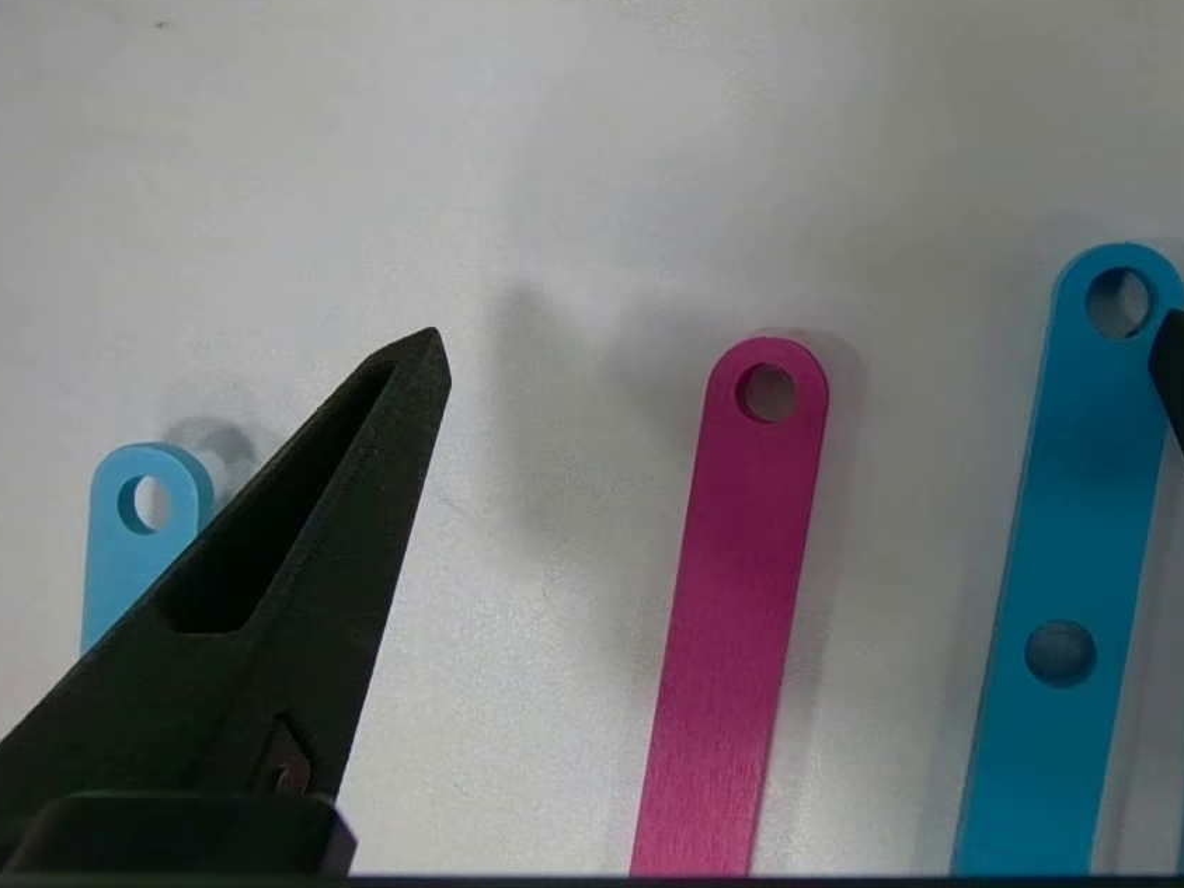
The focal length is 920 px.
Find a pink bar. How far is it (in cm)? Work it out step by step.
Location: (755, 455)
Edge pixels: (673, 601), (791, 620)
Apparent size = sqrt((791 - 673)^2 + (620 - 601)^2) = 120 px
Real size ≈ 1.8 cm
Distance = focal length * real size / apparent size = 920 * 1.8 / 120 = 13.8 cm
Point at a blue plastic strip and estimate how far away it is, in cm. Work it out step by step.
Location: (1061, 640)
Edge pixels: (1008, 553), (1138, 576)
Apparent size = sqrt((1138 - 1008)^2 + (576 - 553)^2) = 132 px
Real size ≈ 1.8 cm
Distance = focal length * real size / apparent size = 920 * 1.8 / 132 = 12.5 cm
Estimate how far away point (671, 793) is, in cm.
13.8
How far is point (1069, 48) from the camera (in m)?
0.136
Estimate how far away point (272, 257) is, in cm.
15.6
